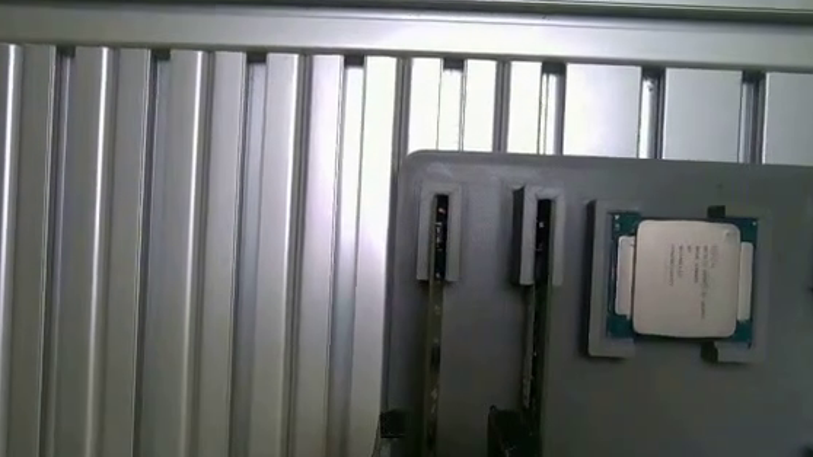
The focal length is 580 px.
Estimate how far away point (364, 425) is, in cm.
22.9
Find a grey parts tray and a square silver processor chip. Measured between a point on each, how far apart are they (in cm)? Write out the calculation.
Grey parts tray: pixel (730, 427), depth ≈ 21.8 cm
Square silver processor chip: pixel (685, 288), depth ≈ 20.5 cm
Offset across the image ≈ 5.9 cm
Depth offset = 21.8 - 20.5 = 1.3 cm
Total distance = √(offset across the image² + depth offset²) = √(5.9² + 1.3²) = 6.0 cm
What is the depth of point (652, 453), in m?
0.22
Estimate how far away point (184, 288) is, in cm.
23.3
